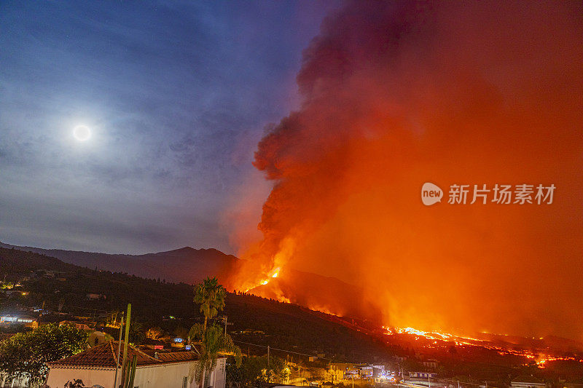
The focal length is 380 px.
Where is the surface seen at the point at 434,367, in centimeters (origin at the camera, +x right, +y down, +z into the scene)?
(2776, 3376, 7350)

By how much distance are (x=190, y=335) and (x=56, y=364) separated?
361 inches

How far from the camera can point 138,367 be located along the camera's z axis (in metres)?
26.1

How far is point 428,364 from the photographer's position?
7506 centimetres

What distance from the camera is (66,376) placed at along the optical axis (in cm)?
2583

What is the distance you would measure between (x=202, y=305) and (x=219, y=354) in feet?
29.8

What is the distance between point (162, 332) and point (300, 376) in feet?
84.0

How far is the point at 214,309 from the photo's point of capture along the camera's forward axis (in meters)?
34.2

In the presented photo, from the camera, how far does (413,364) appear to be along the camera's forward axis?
239ft

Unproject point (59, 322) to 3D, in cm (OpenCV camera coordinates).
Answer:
(-3306, 1837, 5400)

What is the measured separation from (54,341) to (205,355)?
48.2 feet

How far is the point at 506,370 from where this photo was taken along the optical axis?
7269 centimetres

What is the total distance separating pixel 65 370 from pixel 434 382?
159 feet

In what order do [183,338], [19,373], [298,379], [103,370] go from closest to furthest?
1. [103,370]
2. [19,373]
3. [298,379]
4. [183,338]

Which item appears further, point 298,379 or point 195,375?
point 298,379

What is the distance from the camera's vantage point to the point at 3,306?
6575 cm

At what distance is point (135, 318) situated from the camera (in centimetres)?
7000

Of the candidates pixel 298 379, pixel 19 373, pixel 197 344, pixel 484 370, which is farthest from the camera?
pixel 484 370

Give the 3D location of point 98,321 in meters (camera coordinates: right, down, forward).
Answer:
(-33.04, 21.86, 65.00)

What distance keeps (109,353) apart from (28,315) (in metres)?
45.8

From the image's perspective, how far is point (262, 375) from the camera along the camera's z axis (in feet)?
139

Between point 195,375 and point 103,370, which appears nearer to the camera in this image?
point 103,370

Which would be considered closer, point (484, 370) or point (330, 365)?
point (330, 365)
